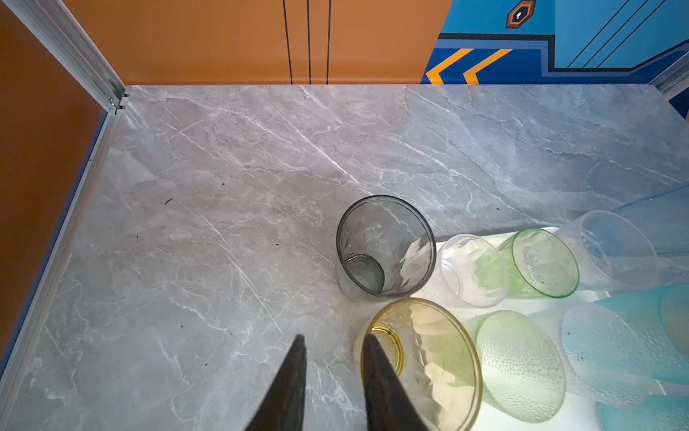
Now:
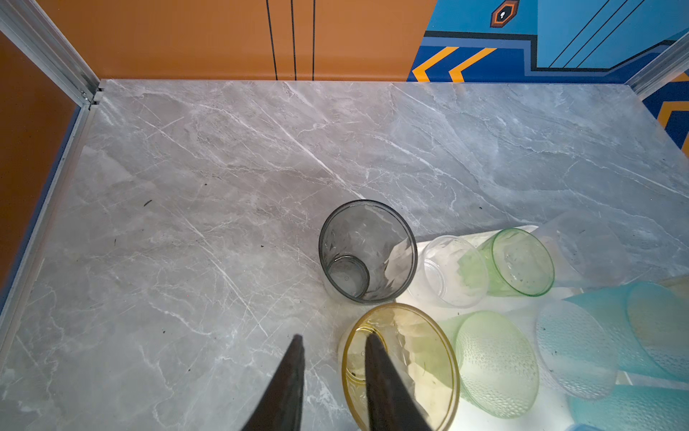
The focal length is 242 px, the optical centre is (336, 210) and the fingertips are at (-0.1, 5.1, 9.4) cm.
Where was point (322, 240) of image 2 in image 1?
[340, 236]
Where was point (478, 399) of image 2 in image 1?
[501, 403]
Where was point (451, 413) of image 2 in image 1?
[474, 412]
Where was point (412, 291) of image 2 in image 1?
[428, 291]
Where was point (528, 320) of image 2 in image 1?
[552, 322]
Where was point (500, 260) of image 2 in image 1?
[520, 261]
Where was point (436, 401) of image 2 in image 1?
[457, 400]
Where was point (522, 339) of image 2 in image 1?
[547, 341]
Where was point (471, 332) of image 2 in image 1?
[490, 334]
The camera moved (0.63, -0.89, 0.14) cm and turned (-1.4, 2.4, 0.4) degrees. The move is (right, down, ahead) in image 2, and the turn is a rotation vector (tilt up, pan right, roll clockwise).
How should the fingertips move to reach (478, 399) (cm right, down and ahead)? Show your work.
Same point in image 1: (501, 403)
Lens distortion: small
With the camera's turn undone = (501, 403) rotated by (1.4, -2.4, -0.4) degrees = (485, 387)
Parallax in y = 387 − 399 = -12 px
Pixels from centre = 387 − 210 = 177 px
Depth = (focal length × move down − pixels from centre × move ahead) / parallax = (242 × (-0.89) − 177 × 0.14) / (-12) = (-215.38 − 24.78) / (-12) = -240.16 / (-12) = 20.0 cm
Right of the camera ≈ 11.8 cm
Down from the camera ≈ 14.6 cm
From the fingertips = (right, down, depth) − fingertips = (11.8, 14.6, 20.0) − (-0.1, 5.1, 9.4) = (11.9, 9.5, 10.6) cm
If I closed now, would that point be between the fingertips? no
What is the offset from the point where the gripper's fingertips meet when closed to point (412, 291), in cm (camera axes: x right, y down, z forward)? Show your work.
Same point in image 1: (428, 291)
Lens distortion: small
With the camera's turn undone = (428, 291) rotated by (1.4, -2.4, -0.4) degrees = (416, 283)
Parallax in y = 283 − 291 = -8 px, too small to triangulate
Estimated depth ≈ 30.0 cm
Right of the camera ≈ 9.5 cm
Down from the camera ≈ 9.3 cm
From the fingertips = (right, down, depth) − fingertips = (9.5, 9.3, 30.0) − (-0.1, 5.1, 9.4) = (9.6, 4.2, 20.6) cm
If I closed now, would that point be between the fingertips? no
